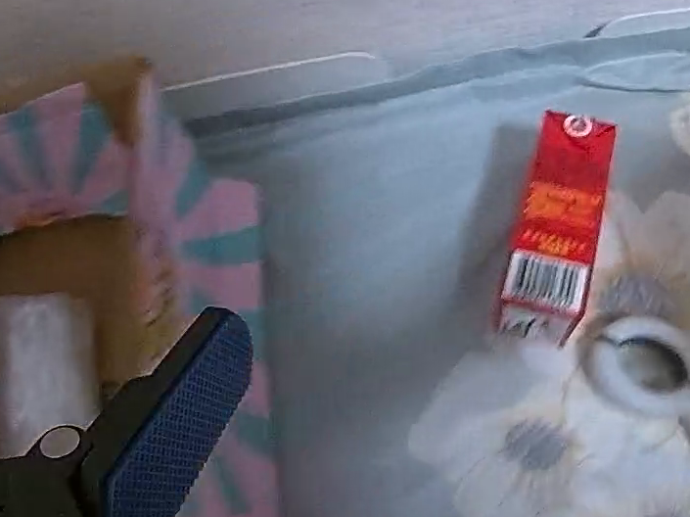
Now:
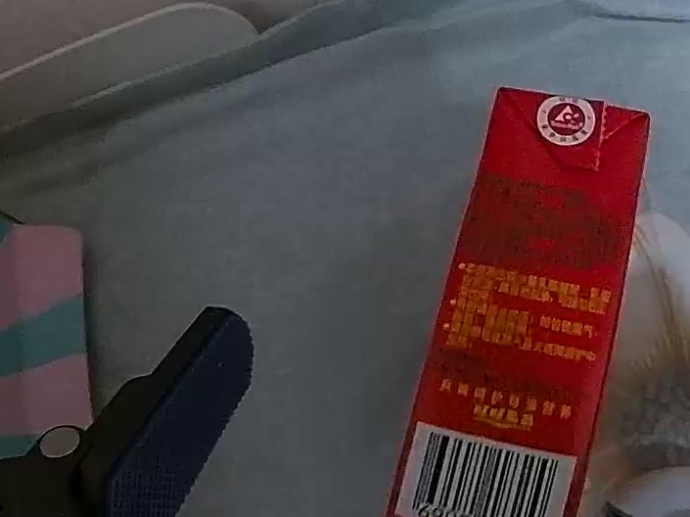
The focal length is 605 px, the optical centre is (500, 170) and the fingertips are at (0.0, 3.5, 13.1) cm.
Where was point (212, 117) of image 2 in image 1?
[356, 125]
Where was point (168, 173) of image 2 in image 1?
[325, 157]
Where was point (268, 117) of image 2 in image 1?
[395, 126]
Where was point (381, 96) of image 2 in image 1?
[465, 121]
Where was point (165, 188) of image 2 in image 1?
[323, 167]
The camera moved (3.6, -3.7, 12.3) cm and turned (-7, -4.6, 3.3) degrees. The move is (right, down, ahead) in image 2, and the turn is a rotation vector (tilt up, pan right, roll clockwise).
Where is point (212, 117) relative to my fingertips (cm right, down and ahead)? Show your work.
In image 1: (356, 125)
Lens distortion: too large to triangulate
Depth by eye ≈ 17.5 cm
Right of the camera ≈ -9.1 cm
Down from the camera ≈ -1.7 cm
Offset = (right, down, depth) - fingertips = (-9.1, -1.7, 17.5) - (0.0, 3.5, 13.1) = (-9.1, -5.2, 4.4) cm
Between the fingers? no
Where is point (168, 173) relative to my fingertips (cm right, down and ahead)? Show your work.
In image 1: (325, 157)
Lens distortion: too large to triangulate
Depth by eye ≈ 17.1 cm
Right of the camera ≈ -10.5 cm
Down from the camera ≈ 0.1 cm
Offset = (right, down, depth) - fingertips = (-10.5, 0.1, 17.1) - (0.0, 3.5, 13.1) = (-10.5, -3.4, 4.0) cm
Between the fingers? no
